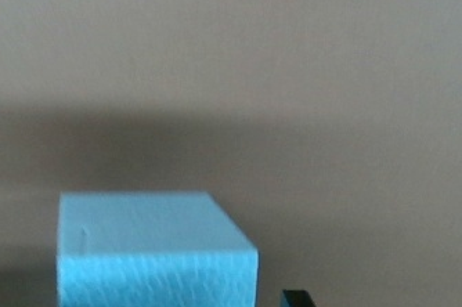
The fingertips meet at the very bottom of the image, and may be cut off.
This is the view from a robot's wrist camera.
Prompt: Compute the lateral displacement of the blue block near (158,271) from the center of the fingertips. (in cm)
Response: right by 1.0 cm

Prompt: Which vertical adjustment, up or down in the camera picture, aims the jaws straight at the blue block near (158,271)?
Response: up

